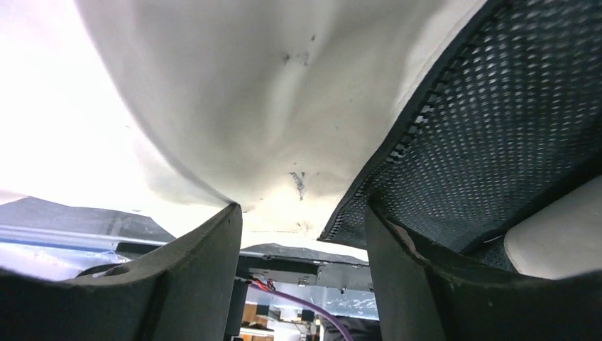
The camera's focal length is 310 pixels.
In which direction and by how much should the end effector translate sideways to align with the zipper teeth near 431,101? 3.6 cm to the right, more or less.
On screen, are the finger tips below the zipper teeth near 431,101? Yes.
